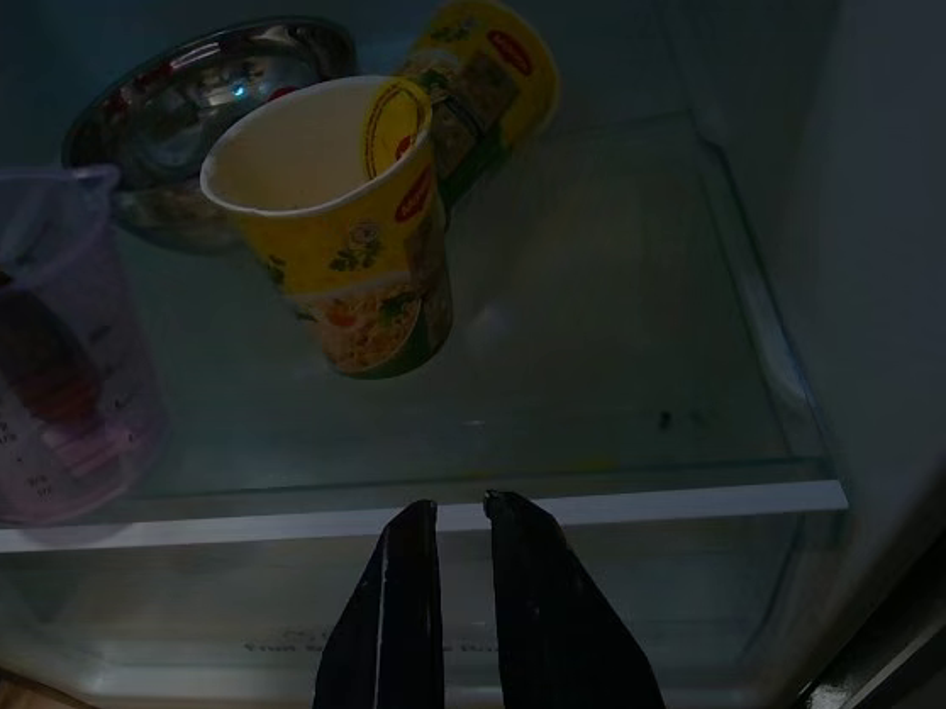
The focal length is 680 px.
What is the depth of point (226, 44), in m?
0.418
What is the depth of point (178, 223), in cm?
35.5
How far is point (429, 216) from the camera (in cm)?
26.6
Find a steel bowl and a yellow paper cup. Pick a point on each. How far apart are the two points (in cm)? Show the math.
Steel bowl: at (153, 126), depth: about 40.6 cm
Yellow paper cup: at (322, 177), depth: about 29.2 cm
Difference across the image: about 13.4 cm
Depth difference = 40.6 - 29.2 = 11.4 cm
Distance = sqrt(difference across the image^2 + depth difference^2) = sqrt(13.4^2 + 11.4^2) = 17.6 cm
